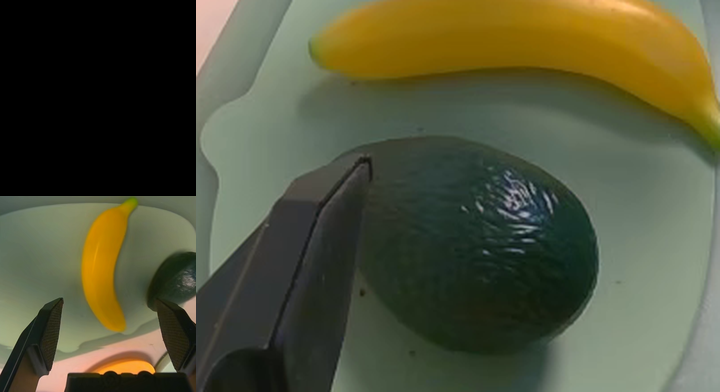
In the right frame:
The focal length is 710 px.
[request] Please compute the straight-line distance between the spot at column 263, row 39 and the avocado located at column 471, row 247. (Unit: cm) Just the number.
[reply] 15.8
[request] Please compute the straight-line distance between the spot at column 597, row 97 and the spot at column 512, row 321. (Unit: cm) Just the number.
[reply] 12.0
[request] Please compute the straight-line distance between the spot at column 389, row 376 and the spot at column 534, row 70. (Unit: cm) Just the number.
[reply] 12.9
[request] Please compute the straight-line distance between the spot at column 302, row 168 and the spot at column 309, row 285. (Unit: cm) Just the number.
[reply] 15.7
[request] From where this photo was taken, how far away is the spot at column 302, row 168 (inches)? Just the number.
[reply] 9.6
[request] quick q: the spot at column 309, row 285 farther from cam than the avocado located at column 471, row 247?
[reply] no
